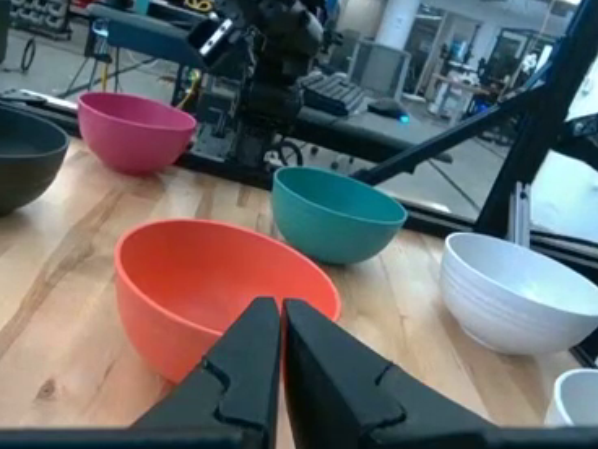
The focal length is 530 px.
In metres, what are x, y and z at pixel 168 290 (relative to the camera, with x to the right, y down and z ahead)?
(-0.096, 0.048, 0.374)

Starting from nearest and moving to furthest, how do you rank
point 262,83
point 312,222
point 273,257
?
point 273,257
point 312,222
point 262,83

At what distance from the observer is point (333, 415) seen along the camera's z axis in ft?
0.23

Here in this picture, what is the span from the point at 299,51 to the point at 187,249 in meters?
0.35

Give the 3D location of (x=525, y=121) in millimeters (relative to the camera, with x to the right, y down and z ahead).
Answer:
(295, -136, 734)

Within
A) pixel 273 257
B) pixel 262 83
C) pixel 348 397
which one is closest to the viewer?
pixel 348 397

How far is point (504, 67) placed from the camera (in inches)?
173.85

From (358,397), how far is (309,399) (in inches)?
0.71

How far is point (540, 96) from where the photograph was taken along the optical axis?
2.350 feet

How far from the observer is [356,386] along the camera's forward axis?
69mm

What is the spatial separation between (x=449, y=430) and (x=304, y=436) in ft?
0.11

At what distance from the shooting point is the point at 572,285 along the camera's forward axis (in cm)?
56.1

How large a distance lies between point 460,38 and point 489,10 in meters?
0.29

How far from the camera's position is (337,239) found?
1.698 feet

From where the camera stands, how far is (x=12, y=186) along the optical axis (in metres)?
0.41

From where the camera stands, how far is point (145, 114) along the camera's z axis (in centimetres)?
67.5

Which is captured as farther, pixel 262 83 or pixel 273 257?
pixel 262 83

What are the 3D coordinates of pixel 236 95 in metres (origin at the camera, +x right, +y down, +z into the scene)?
(-0.086, -0.174, 0.707)

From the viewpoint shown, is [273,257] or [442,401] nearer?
[442,401]

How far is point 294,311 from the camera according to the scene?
9.8cm

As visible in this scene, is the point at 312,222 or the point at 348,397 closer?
the point at 348,397

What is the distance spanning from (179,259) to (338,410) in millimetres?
329

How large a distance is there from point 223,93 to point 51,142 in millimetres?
296
